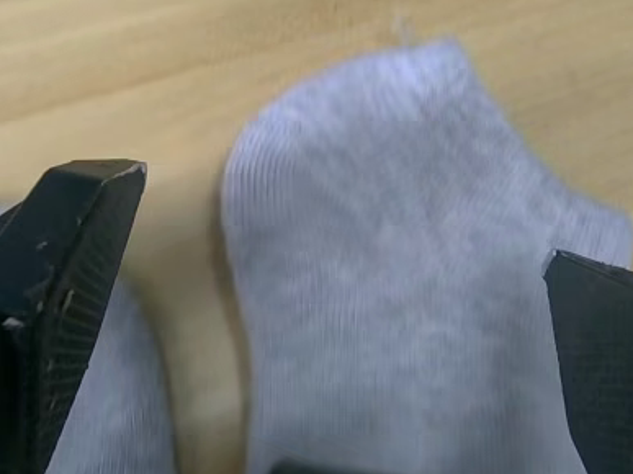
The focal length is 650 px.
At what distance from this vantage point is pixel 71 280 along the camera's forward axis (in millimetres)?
71

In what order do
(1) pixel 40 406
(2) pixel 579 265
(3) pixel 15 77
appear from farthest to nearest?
(3) pixel 15 77
(2) pixel 579 265
(1) pixel 40 406

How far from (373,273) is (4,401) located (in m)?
0.077

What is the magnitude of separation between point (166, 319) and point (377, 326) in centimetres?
4.0

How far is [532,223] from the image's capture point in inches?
5.49

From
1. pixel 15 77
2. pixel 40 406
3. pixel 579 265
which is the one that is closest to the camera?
pixel 40 406

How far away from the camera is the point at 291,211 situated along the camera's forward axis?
0.426 feet

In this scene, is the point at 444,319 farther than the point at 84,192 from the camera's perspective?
Yes

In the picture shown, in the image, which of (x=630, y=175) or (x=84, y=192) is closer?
(x=84, y=192)

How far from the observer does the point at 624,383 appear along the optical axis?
8.4 cm

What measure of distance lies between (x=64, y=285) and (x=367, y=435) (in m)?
0.067

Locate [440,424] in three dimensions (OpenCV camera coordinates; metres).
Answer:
(0.023, 0.035, 0.122)

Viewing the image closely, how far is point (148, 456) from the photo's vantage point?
0.362 ft

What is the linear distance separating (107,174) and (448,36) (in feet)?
0.335

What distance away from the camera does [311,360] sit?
11.8 cm

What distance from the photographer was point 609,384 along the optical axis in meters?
0.087

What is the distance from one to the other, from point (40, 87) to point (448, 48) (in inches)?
3.75

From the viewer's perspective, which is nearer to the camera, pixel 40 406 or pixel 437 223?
pixel 40 406

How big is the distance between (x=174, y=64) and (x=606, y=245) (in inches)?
4.14

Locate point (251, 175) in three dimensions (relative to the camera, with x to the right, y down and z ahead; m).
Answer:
(-0.013, -0.012, 0.131)

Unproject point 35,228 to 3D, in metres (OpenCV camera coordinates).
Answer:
(-0.032, -0.001, 0.072)

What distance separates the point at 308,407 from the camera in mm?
115

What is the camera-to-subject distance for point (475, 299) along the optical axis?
130mm
